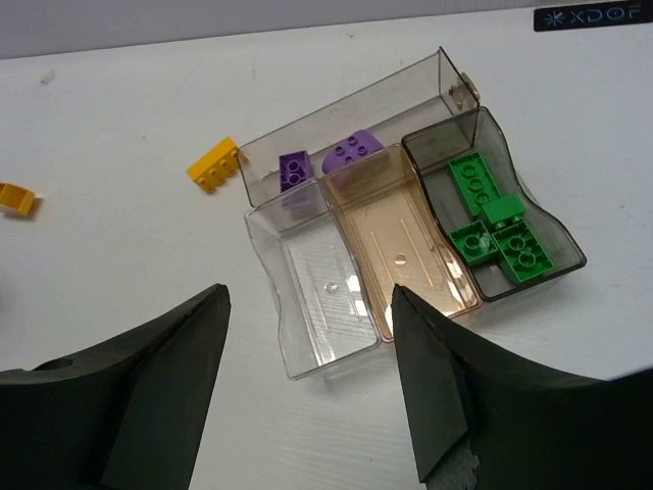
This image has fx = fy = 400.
[request] Taking the gripper as zero, is the green lego seen at (472, 240)'s sideways error toward the camera's right or left? Return JSON.
[reply] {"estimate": "right"}
[request] From the camera's view, which side of the gripper is the green lego seen at (472, 240) on, right or left? Return JSON.
[reply] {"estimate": "right"}
